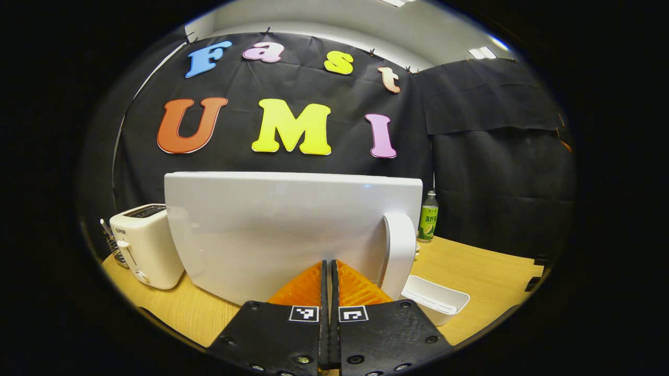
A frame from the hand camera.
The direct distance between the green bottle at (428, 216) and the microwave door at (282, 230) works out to 20.2 inches.
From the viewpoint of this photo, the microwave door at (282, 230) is 5.1 inches away.
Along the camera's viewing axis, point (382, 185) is 5.5 inches out.
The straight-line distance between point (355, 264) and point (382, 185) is 3.4 inches.
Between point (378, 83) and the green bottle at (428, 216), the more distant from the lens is point (378, 83).
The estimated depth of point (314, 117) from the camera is 26.7 inches.
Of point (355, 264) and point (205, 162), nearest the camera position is point (355, 264).
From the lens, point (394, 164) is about 32.9 inches away.
